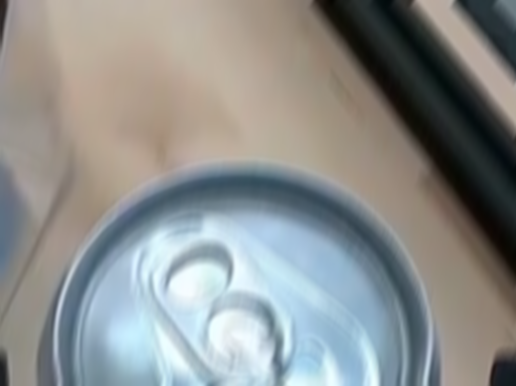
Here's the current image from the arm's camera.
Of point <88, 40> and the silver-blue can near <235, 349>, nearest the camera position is the silver-blue can near <235, 349>.
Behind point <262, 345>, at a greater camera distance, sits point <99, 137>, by 0.16 m.
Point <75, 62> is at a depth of 0.27 m.
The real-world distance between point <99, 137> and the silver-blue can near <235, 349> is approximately 0.17 m.
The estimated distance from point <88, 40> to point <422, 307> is 0.20 m.
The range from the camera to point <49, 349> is 0.10 m.
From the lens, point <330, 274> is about 0.10 m away.
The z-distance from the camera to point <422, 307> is 0.10 m.
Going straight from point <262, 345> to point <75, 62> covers 0.19 m.
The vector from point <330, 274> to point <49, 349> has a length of 0.04 m.
